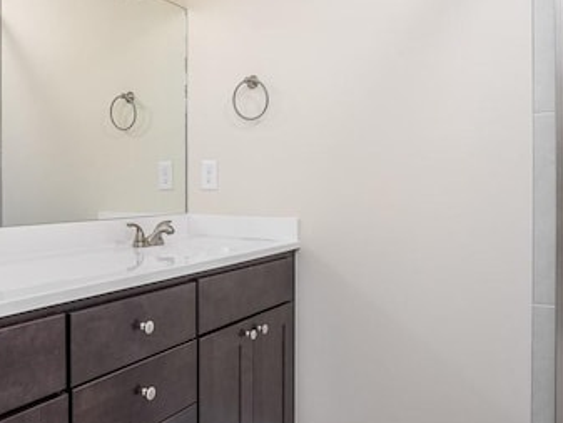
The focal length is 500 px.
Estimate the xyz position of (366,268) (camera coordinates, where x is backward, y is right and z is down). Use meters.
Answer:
(-1.85, 0.30, 0.20)

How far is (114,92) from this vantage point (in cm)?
187

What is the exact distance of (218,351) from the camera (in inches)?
59.0

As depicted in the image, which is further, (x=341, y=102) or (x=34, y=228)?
(x=341, y=102)

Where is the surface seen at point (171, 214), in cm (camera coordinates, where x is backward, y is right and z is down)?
(-211, -47, 1)

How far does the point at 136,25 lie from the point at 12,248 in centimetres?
100

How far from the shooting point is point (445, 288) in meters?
1.73

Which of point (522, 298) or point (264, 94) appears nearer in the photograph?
point (522, 298)

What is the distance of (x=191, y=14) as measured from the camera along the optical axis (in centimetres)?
217

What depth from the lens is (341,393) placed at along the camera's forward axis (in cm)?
191

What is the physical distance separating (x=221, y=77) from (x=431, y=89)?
860mm

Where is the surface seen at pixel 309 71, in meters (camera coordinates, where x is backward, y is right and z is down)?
(-1.91, 0.10, -0.54)

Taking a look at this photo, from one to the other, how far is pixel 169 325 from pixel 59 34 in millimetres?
1067

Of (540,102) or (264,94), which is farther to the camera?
(264,94)

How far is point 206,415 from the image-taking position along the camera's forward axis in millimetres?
1453

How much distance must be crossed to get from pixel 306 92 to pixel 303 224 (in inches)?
19.9

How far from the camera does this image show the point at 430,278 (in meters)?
1.75

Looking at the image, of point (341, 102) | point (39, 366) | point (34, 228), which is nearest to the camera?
point (39, 366)

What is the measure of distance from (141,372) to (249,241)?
0.83 meters

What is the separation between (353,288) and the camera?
1878 millimetres

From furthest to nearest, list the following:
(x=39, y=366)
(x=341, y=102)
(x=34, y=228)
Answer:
(x=341, y=102)
(x=34, y=228)
(x=39, y=366)

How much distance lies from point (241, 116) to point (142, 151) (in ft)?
1.39

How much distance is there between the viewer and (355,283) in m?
1.87
